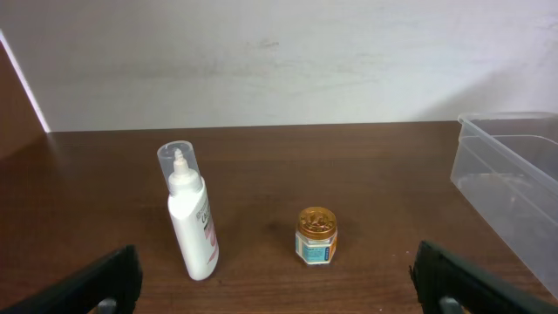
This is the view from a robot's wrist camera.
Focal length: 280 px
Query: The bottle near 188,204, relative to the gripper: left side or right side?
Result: left
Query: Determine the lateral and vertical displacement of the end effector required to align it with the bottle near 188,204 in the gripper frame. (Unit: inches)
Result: left: 3.0, then down: 2.7
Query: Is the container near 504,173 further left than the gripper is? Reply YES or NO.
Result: NO
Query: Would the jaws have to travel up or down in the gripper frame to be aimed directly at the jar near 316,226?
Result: down
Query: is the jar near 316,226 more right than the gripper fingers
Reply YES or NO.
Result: YES
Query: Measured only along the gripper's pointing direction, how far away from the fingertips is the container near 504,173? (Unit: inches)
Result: 7.8
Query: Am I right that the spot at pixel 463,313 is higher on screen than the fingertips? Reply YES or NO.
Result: NO
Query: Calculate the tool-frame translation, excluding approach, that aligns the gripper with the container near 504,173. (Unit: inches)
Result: right: 9.7, then down: 3.1
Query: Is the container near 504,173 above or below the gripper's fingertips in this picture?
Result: above
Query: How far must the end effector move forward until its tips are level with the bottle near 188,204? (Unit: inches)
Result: 5.0
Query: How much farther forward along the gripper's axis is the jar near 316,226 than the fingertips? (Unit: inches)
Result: 6.0
